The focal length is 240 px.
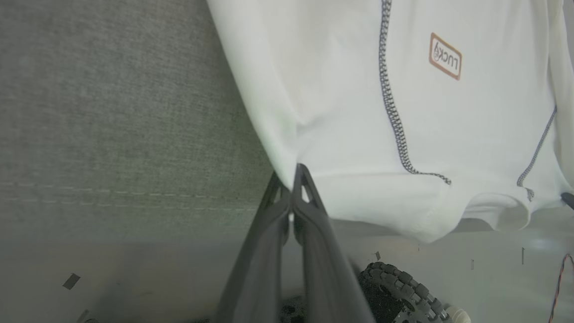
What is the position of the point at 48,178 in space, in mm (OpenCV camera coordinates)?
(-93, 7, 89)

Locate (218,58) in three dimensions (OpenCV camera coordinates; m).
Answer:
(-0.030, -0.045, 0.104)

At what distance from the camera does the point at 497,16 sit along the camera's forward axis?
0.189m

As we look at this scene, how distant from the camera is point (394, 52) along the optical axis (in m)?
0.144

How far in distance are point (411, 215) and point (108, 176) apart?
15.8 centimetres

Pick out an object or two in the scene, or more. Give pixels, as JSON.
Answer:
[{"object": "dark studded wheel", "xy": [402, 298]}]

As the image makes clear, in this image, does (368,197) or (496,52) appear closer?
(368,197)

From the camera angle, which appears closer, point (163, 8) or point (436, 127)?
point (163, 8)

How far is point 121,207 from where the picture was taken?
106 mm

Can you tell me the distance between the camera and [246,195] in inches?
4.98

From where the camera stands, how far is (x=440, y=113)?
0.171 m

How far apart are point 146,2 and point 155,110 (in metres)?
0.041

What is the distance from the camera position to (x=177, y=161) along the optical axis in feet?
0.353

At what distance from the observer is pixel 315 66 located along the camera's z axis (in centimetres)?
11.7

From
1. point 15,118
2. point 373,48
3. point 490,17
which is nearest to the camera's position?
point 15,118

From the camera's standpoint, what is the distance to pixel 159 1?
9.1 centimetres

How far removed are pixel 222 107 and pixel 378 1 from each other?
10.2cm

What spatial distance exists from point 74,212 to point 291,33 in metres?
0.125
